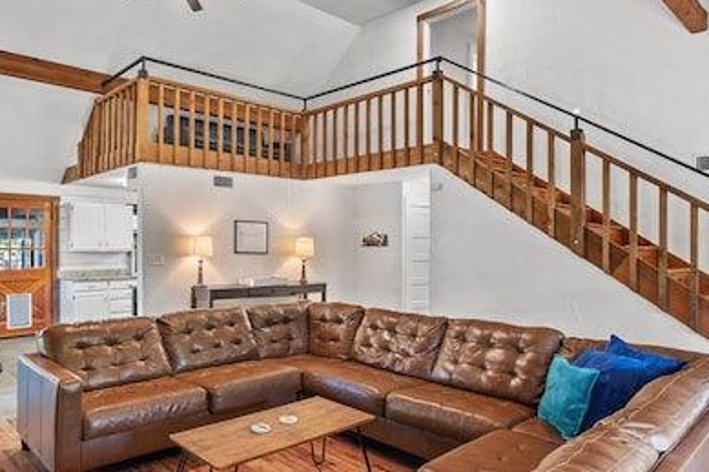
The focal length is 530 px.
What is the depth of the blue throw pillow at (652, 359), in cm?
259.2
